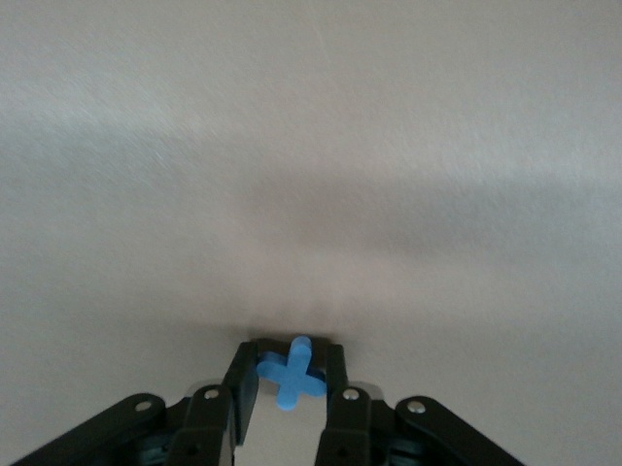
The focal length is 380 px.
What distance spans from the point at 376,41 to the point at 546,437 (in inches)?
7.18

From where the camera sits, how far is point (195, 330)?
0.157 meters

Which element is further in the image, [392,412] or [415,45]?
[415,45]

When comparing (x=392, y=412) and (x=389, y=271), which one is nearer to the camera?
(x=392, y=412)

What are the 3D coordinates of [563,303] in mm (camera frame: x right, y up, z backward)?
(104, -28, -156)

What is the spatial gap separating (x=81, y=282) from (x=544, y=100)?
19.7cm

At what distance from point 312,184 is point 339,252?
29 millimetres

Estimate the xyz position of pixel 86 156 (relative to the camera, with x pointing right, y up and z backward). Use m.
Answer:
(-0.089, 0.031, -0.145)

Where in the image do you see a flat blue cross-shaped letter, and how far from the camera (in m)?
(292,373), 0.147 m

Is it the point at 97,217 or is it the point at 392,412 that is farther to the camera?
the point at 97,217

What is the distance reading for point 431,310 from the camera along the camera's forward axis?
156mm

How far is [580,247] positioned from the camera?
0.498 ft

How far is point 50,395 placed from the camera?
0.161m

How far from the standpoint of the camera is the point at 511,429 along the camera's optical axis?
16.5 cm

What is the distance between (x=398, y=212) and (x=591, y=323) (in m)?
0.096

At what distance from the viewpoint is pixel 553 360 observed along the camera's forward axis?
0.160 m

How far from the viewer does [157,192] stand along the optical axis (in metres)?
0.148

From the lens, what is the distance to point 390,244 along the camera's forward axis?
0.151 m
